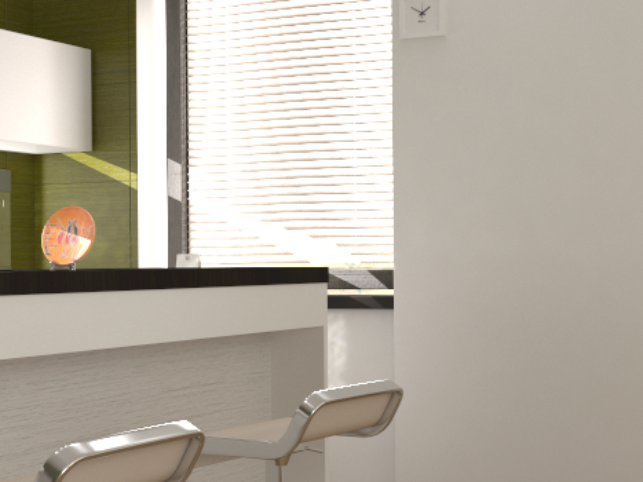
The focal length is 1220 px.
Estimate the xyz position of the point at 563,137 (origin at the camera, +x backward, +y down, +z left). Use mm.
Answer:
(-4198, -363, -843)

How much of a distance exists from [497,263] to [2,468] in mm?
1934

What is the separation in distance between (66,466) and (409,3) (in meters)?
2.86

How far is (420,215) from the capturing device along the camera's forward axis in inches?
176

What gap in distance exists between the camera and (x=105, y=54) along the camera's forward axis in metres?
5.33

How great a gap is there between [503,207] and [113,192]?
1818 mm

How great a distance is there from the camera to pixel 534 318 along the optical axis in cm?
424

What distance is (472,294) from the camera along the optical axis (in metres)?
4.36

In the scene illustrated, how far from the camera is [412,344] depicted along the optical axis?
14.7 feet

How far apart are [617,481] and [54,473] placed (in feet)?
8.43

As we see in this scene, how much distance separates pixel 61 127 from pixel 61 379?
212 centimetres

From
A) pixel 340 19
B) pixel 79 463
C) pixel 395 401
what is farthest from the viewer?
pixel 340 19

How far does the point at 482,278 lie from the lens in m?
4.34

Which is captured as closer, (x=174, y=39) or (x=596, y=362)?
(x=596, y=362)

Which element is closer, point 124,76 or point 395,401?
point 395,401

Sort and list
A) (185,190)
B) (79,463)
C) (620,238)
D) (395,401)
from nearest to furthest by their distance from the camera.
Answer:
(79,463)
(395,401)
(620,238)
(185,190)

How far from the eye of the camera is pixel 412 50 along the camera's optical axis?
4.49m

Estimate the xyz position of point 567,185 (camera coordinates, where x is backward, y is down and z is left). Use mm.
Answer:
(-4190, -195, -856)

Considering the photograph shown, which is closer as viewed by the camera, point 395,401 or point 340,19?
point 395,401

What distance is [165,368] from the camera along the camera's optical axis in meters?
3.64

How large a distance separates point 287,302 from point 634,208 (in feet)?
4.02

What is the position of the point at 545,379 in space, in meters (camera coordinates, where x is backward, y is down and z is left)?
(-4.22, 0.49, -0.79)

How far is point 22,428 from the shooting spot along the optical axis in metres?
3.14
